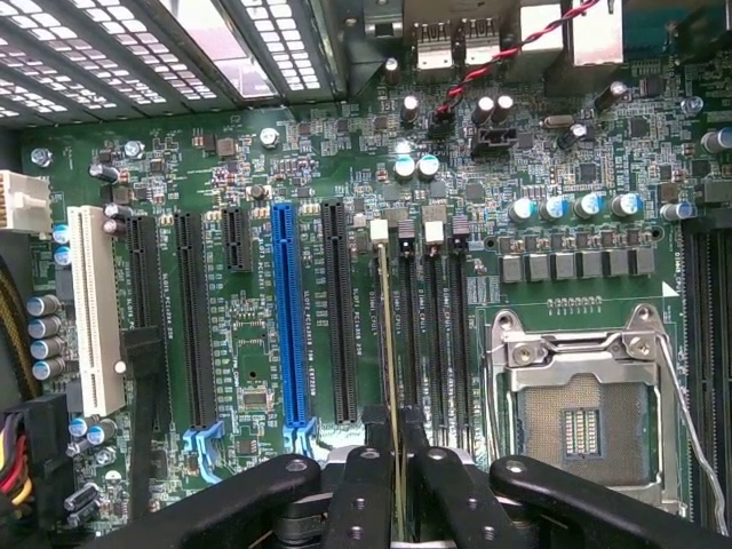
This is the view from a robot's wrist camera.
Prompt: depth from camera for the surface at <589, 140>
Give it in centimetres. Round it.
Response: 18 cm

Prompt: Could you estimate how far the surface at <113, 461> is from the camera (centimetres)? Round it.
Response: 20 cm

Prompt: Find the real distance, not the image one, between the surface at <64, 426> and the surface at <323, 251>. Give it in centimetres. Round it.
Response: 13 cm

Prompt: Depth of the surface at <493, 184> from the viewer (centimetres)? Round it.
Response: 18 cm

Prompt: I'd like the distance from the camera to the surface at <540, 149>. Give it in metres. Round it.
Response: 0.18 m

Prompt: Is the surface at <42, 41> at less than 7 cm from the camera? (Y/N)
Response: N

